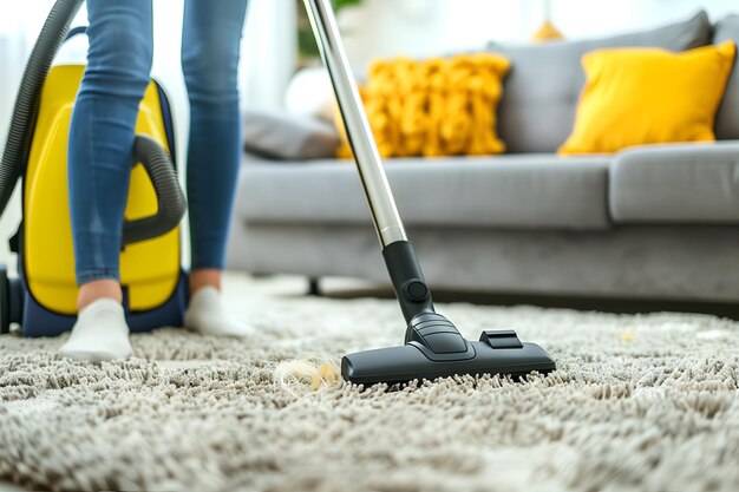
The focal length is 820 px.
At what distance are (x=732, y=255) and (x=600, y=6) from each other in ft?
7.39

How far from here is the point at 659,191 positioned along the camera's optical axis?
144 cm

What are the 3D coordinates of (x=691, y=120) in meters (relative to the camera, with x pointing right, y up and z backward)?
(0.71, 0.28, -1.82)

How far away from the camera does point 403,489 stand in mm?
541

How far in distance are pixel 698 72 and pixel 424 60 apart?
71 centimetres

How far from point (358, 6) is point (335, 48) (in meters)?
2.87

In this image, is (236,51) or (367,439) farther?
(236,51)

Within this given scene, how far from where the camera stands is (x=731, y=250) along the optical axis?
146 centimetres

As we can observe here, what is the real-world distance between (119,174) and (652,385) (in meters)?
0.73

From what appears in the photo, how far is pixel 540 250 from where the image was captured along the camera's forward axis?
1.64 meters

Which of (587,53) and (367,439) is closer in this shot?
(367,439)

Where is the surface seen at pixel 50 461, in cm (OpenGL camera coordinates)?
(-24, -16, -62)

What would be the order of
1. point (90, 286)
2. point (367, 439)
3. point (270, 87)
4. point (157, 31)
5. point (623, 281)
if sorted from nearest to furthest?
point (367, 439), point (90, 286), point (623, 281), point (157, 31), point (270, 87)

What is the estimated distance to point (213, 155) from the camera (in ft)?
4.19

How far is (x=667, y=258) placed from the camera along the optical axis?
151cm

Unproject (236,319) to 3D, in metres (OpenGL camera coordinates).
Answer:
(-0.23, -0.13, -1.40)

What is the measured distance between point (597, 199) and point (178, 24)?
1.69 meters

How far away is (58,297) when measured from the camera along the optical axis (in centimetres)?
121

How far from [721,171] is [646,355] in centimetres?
51

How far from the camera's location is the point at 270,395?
800 millimetres

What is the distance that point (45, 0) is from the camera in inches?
89.4

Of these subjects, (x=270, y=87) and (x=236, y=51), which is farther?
(x=270, y=87)

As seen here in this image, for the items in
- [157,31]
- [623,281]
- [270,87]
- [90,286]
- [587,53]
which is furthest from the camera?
[270,87]
